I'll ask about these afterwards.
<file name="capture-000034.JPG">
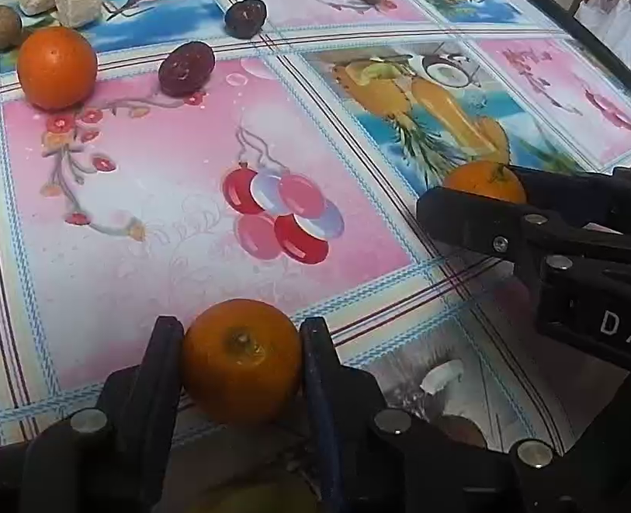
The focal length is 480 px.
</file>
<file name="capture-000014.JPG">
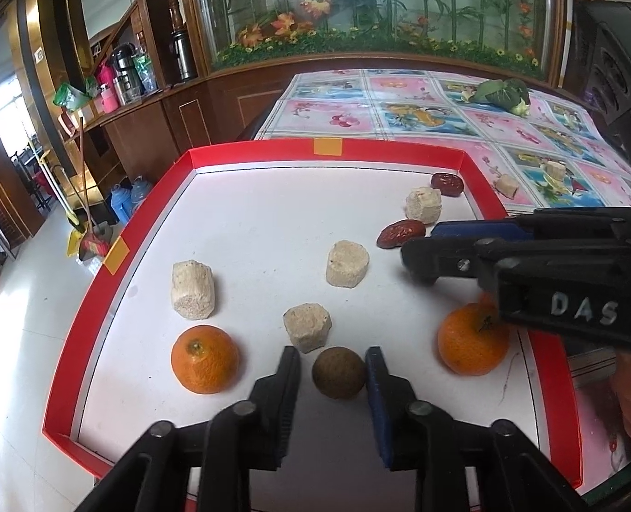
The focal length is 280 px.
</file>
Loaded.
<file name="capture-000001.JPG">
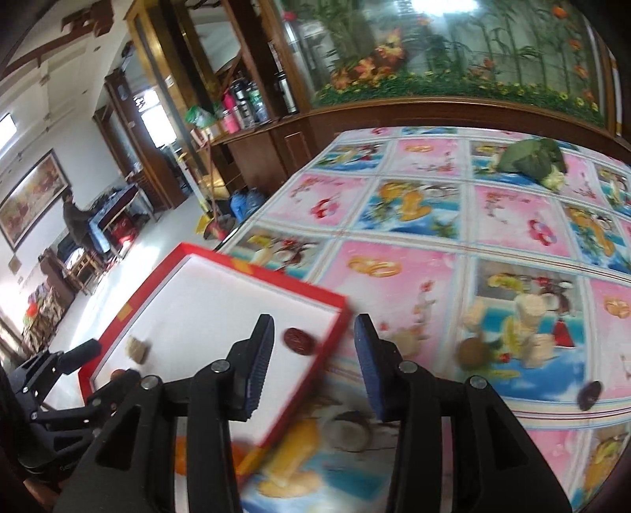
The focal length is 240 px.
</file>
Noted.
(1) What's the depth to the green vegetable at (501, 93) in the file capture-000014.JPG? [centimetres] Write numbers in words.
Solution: Thirty-eight centimetres
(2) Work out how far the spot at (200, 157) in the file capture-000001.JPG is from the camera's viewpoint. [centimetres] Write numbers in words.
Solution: One hundred eighty-two centimetres
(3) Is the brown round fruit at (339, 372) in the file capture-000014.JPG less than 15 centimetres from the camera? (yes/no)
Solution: Yes
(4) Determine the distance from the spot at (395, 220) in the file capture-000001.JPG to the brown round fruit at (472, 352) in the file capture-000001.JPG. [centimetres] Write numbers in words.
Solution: Eighteen centimetres
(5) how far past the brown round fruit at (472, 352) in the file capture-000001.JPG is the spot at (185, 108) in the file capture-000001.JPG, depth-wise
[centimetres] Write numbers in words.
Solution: One hundred thirty-four centimetres
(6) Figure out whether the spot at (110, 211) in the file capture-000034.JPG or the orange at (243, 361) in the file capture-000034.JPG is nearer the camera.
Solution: The orange at (243, 361) in the file capture-000034.JPG
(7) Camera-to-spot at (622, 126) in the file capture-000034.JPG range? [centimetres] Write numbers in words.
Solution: Twenty-nine centimetres
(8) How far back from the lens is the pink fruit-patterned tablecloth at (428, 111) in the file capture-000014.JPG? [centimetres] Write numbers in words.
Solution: Thirty-seven centimetres
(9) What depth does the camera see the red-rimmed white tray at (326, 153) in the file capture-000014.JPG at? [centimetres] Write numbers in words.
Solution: Twenty-four centimetres
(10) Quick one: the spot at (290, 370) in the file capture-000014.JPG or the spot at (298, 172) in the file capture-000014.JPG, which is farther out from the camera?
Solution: The spot at (298, 172) in the file capture-000014.JPG
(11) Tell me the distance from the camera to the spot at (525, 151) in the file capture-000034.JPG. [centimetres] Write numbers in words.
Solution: Twenty-three centimetres
